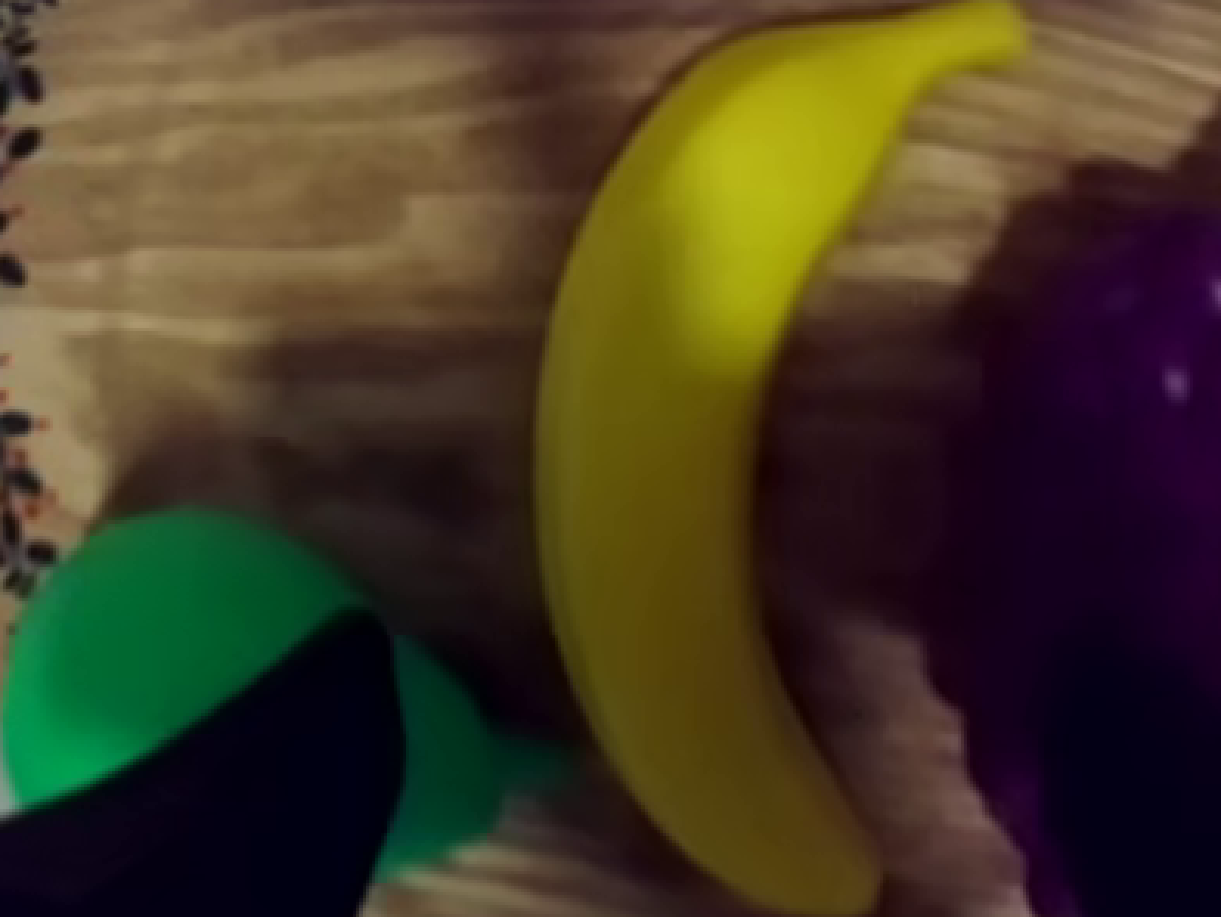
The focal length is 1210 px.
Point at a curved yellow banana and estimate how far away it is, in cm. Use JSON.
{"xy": [670, 463], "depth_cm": 15.8}
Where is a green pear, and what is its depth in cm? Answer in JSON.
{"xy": [159, 667], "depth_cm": 14.9}
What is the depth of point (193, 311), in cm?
18.5
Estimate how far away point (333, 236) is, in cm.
18.4
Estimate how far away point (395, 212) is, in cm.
18.4
